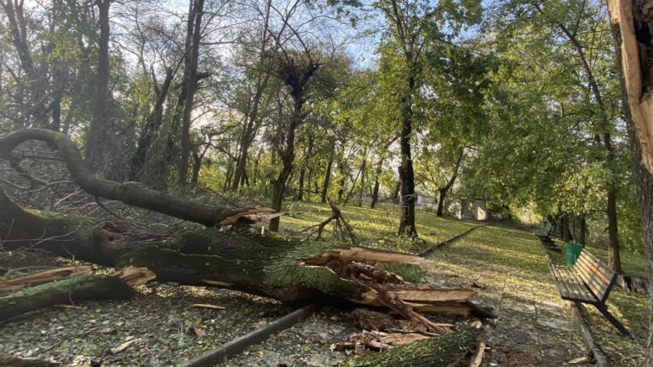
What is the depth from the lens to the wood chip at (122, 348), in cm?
332.4
